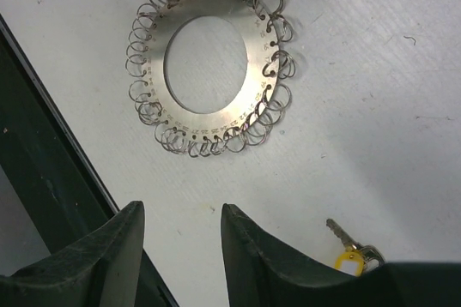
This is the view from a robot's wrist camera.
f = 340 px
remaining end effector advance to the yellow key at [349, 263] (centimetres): 3
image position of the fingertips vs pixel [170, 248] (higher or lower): higher
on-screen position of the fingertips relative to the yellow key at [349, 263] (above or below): above
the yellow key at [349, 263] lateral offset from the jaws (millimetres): 130 right
